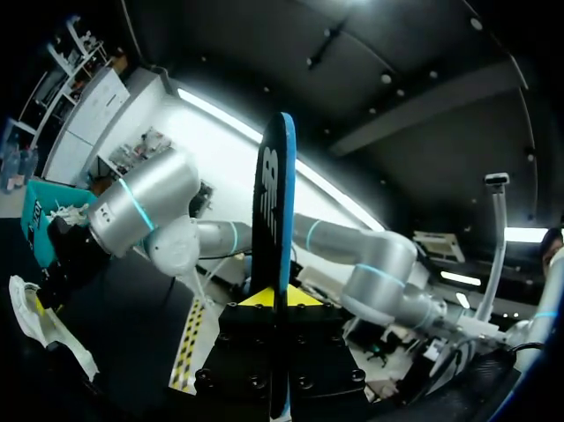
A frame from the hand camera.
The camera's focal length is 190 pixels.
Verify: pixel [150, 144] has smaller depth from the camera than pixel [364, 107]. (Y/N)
N
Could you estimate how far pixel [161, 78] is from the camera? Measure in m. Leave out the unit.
2.35
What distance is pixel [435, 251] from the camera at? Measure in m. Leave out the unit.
2.92
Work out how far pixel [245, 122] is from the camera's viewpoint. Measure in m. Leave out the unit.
2.67
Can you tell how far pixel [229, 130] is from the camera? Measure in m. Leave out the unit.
3.10
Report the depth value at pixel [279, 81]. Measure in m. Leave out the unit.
2.41
